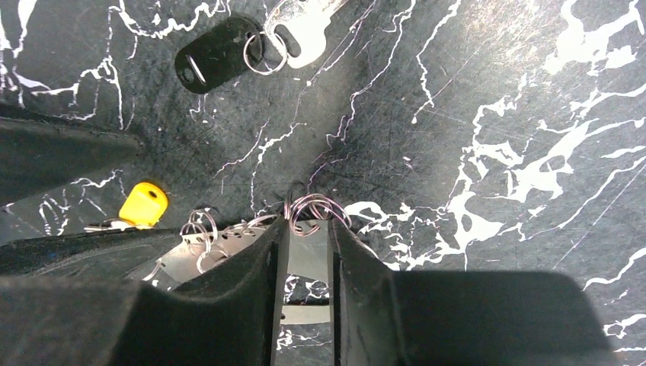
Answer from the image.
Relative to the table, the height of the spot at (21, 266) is 9.0cm.
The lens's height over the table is 13.9cm.
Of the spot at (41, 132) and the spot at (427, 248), the spot at (41, 132) is higher.
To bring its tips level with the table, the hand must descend 2.5cm.
